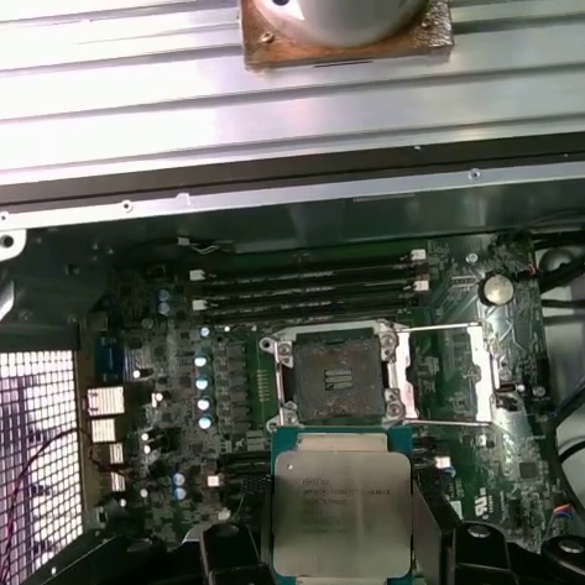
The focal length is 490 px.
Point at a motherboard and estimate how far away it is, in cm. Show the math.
Location: (225, 346)
Endpoints: (89, 400), (549, 391)
Apparent size = √((549 − 89)² + (400 − 391)²) = 460 px
Actual size ≈ 30.1 cm
Depth = focal length × actual size / apparent size = 490 × 30.1 / 460 = 32.1 cm
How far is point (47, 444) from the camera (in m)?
0.266
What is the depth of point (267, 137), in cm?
36.6
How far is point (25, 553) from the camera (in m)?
0.234
